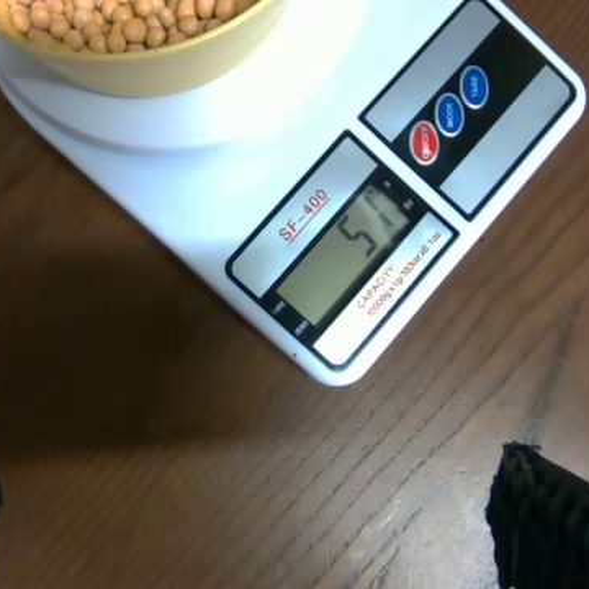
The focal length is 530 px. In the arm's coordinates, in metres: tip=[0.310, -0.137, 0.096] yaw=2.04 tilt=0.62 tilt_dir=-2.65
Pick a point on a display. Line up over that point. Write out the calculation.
Display: at (354, 242)
Going straight down, the gripper lands at: (249, 435)
Offset right in the picture ≈ 0.035 m
Offset up in the picture ≈ 0.065 m
Picture right, in the arm's axes = (cos(yaw), sin(yaw)) = (cos(2.04), sin(2.04)) = (-0.452, 0.892)
Picture up, in the arm's axes = (-sin(yaw), cos(yaw)) = (-0.892, -0.452)
Move = offset right · picture right + offset up · picture up = 0.035 · (-0.452, 0.892) + 0.065 · (-0.892, -0.452) = (-0.074, 0.002) m
Target = tip + move = (0.310, -0.137) + (-0.074, 0.002) = (0.236, -0.135) m
Distance to move = √((-0.074)² + 0.002²) = 0.074 m
Lined up before the move (within 0.02 m)? 0.074 ≥ 0.02, so no
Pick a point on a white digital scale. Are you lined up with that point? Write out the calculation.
White digital scale: at (318, 174)
Going straight down, the gripper lands at: (249, 435)
Offset right in the picture ≈ 0.023 m
Offset up in the picture ≈ 0.089 m
Picture right, in the arm's axes = (cos(yaw), sin(yaw)) = (cos(2.04), sin(2.04)) = (-0.452, 0.892)
Picture up, in the arm's axes = (-sin(yaw), cos(yaw)) = (-0.892, -0.452)
Move = offset right · picture right + offset up · picture up = 0.023 · (-0.452, 0.892) + 0.089 · (-0.892, -0.452) = (-0.090, -0.020) m
Target = tip + move = (0.310, -0.137) + (-0.090, -0.020) = (0.220, -0.157) m
Distance to move = √((-0.090)² + (-0.020)²) = 0.092 m
Lined up (within 0.02 m)? 0.092 ≥ 0.02, so no
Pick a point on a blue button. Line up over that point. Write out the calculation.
Blue button: at (475, 84)
Going straight down, the gripper lands at: (249, 435)
Offset right in the picture ≈ 0.080 m
Offset up in the picture ≈ 0.125 m
Picture right, in the arm's axes = (cos(yaw), sin(yaw)) = (cos(2.04), sin(2.04)) = (-0.452, 0.892)
Picture up, in the arm's axes = (-sin(yaw), cos(yaw)) = (-0.892, -0.452)
Move = offset right · picture right + offset up · picture up = 0.080 · (-0.452, 0.892) + 0.125 · (-0.892, -0.452) = (-0.148, 0.015) m
Target = tip + move = (0.310, -0.137) + (-0.148, 0.015) = (0.162, -0.122) m
Distance to move = √((-0.148)² + 0.015²) = 0.149 m
Lined up before the move (within 0.02 m)? 0.149 ≥ 0.02, so no
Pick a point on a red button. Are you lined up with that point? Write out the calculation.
Red button: at (424, 133)
Going straight down, the gripper lands at: (249, 435)
Offset right in the picture ≈ 0.061 m
Offset up in the picture ≈ 0.106 m
Picture right, in the arm's axes = (cos(yaw), sin(yaw)) = (cos(2.04), sin(2.04)) = (-0.452, 0.892)
Picture up, in the arm's axes = (-sin(yaw), cos(yaw)) = (-0.892, -0.452)
Move = offset right · picture right + offset up · picture up = 0.061 · (-0.452, 0.892) + 0.106 · (-0.892, -0.452) = (-0.122, 0.006) m
Target = tip + move = (0.310, -0.137) + (-0.122, 0.006) = (0.188, -0.131) m
Distance to move = √((-0.122)² + 0.006²) = 0.122 m
Lined up (within 0.02 m)? 0.122 ≥ 0.02, so no
